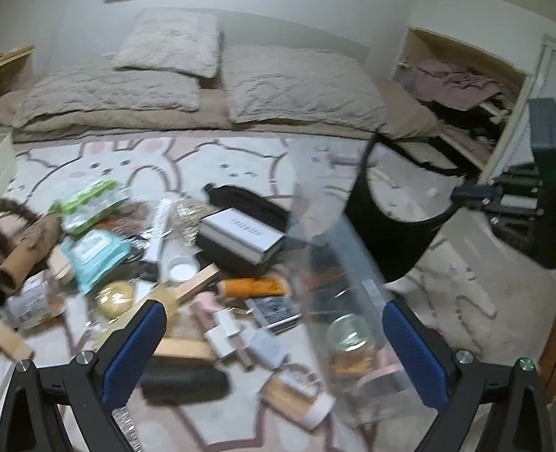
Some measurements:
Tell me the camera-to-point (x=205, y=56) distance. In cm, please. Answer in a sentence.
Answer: Point (x=205, y=56) lies at roughly 76.0 cm from the camera.
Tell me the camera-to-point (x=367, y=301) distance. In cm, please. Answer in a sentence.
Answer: Point (x=367, y=301) lies at roughly 17.5 cm from the camera.
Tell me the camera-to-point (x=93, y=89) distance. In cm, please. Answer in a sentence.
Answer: Point (x=93, y=89) lies at roughly 57.4 cm from the camera.
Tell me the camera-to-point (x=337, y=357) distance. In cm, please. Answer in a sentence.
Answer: Point (x=337, y=357) lies at roughly 27.0 cm from the camera.
